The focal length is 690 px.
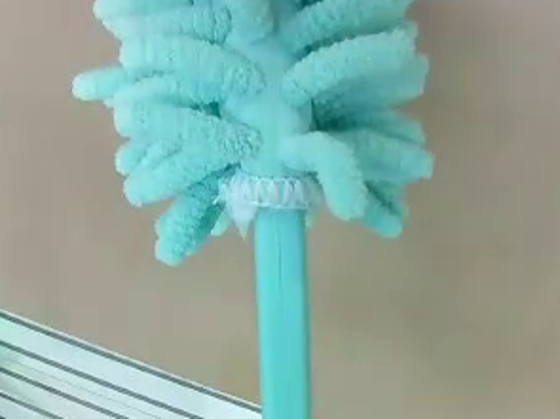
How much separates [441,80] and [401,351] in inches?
5.37

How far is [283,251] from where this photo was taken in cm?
11.6

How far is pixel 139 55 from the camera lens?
0.121 meters

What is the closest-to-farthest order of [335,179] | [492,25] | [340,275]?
[335,179]
[492,25]
[340,275]

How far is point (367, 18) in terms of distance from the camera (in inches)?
4.54

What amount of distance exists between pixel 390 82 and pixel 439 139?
195 mm

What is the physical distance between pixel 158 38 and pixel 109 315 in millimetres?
297

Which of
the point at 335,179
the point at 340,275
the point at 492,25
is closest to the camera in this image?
the point at 335,179

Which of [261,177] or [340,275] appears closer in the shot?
[261,177]

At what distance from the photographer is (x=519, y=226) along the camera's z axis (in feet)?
1.001

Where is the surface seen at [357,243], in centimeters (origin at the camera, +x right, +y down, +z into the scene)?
(3.7, 1.6, 33.2)

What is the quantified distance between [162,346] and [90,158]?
0.114 meters

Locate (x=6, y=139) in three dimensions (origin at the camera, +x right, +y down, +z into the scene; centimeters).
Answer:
(-15.5, -4.4, 37.6)

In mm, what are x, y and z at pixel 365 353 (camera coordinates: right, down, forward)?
(44, 73, 348)

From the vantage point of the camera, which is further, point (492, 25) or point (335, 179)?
point (492, 25)

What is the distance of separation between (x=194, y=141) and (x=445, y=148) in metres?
0.210

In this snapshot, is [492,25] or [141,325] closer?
[492,25]

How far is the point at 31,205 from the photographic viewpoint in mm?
385

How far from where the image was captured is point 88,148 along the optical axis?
36.1 cm

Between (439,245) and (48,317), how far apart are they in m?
0.240

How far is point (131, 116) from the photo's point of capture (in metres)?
0.121

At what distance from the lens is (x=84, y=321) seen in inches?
15.70

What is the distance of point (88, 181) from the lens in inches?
14.47
